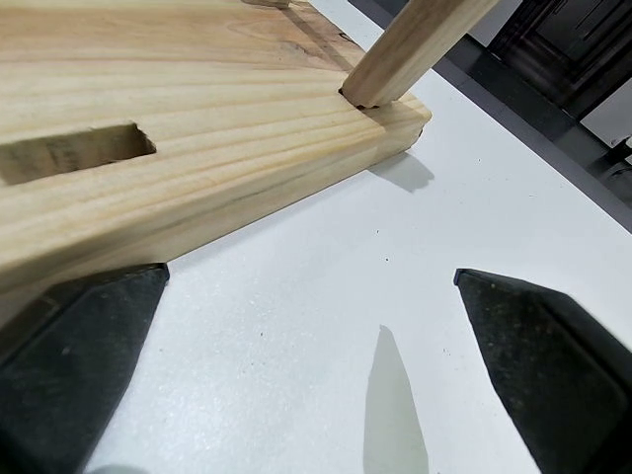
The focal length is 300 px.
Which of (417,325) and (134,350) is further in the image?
(417,325)

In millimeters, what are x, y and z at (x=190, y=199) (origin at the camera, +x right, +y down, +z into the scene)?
(-35, -15, 84)

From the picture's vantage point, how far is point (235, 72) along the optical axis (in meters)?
0.127

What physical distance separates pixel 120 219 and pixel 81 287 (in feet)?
0.059

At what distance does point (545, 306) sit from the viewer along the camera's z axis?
62 millimetres

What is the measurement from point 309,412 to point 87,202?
8.3 centimetres

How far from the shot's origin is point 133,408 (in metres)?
0.076

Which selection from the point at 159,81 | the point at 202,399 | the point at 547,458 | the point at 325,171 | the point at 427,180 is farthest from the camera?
the point at 427,180

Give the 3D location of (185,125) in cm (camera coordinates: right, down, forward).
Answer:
(-4.2, -4.2, 9.7)

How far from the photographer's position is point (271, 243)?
0.396ft

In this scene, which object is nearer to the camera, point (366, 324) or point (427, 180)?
point (366, 324)

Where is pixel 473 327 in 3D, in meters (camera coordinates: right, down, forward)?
(0.046, 0.021, 0.087)

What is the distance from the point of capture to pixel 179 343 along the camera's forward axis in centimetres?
8.9

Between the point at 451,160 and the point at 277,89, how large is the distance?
14.7cm

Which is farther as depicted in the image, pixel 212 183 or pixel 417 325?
pixel 417 325

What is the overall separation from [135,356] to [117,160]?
6.0 centimetres

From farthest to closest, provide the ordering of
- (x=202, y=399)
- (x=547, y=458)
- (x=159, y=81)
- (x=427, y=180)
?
(x=427, y=180), (x=159, y=81), (x=202, y=399), (x=547, y=458)

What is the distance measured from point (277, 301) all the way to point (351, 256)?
1.65 inches

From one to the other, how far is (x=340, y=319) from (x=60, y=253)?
0.085 metres

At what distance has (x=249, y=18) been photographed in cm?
16.4

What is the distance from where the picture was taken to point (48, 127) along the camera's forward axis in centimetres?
7.8

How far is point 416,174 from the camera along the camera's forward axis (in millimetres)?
193

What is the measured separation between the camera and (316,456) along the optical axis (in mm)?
87
